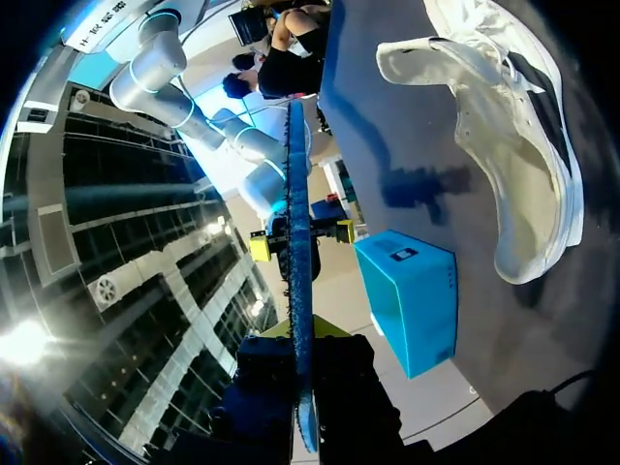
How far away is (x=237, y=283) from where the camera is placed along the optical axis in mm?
6348

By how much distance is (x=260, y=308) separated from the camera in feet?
23.295

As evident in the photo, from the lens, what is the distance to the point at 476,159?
0.110 m

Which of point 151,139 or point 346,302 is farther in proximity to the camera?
point 151,139

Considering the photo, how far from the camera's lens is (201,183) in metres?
5.685

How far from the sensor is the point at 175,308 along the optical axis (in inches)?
150.83

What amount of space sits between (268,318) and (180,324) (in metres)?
3.773

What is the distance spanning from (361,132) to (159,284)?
483.9 centimetres

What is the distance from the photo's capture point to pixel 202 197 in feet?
19.156

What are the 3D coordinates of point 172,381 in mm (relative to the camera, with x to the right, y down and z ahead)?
(-2896, 3084, 2842)

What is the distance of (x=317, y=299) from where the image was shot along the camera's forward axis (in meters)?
2.649

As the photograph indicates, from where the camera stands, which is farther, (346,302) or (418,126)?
(346,302)

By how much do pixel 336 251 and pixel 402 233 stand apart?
204.1 cm

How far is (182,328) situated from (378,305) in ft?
15.744

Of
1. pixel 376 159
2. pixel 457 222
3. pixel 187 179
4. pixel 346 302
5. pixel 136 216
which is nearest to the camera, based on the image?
pixel 457 222

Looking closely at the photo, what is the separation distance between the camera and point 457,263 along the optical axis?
31.9 centimetres

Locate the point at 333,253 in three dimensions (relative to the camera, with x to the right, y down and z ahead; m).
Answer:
(0.328, 0.205, 2.604)
